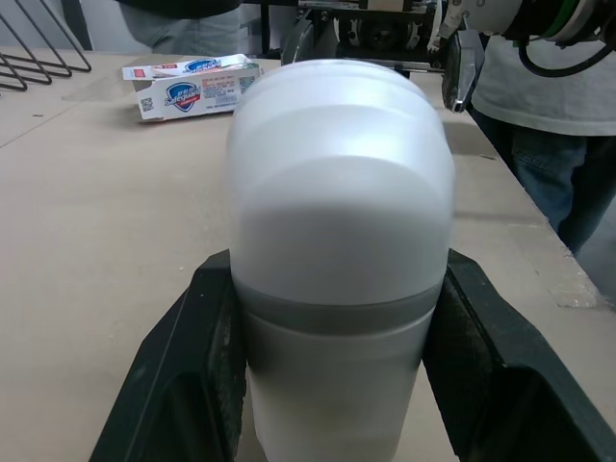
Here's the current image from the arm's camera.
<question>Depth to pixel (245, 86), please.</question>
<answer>Around 34.9cm.</answer>
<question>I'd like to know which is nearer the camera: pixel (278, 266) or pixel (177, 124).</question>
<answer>Pixel (278, 266).</answer>
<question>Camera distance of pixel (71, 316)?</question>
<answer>Around 15.5cm.</answer>
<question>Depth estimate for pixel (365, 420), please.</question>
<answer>Around 8.0cm.</answer>
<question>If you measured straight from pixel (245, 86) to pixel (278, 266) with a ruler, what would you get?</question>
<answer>Around 32.3cm.</answer>
